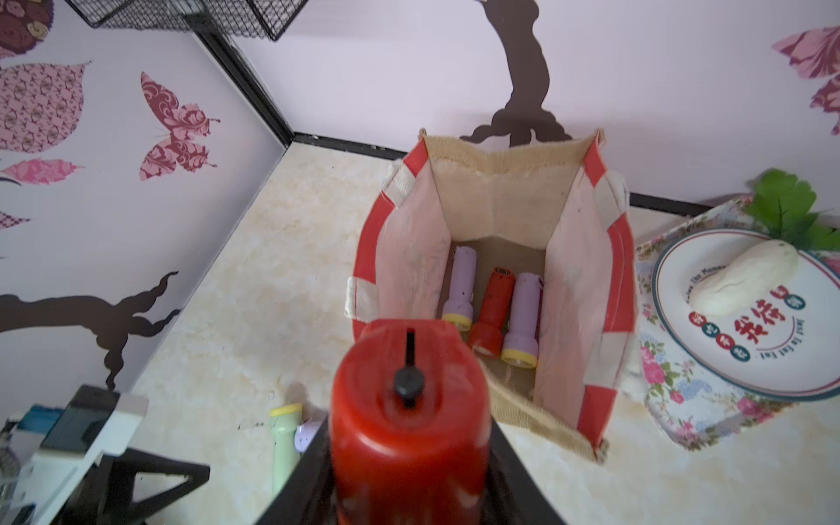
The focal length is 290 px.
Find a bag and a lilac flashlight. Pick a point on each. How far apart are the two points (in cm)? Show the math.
Bag: pixel (535, 204), depth ≈ 35.9 cm
Lilac flashlight: pixel (520, 348), depth ≈ 38.9 cm
Difference across the image ≈ 17.3 cm
Depth difference = 38.9 − 35.9 = 3.0 cm
Total distance = √(difference across the image² + depth difference²) = √(17.3² + 3.0²) = 17.6 cm
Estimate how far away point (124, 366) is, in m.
0.597
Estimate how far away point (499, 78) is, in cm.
44.9
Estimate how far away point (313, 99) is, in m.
0.642
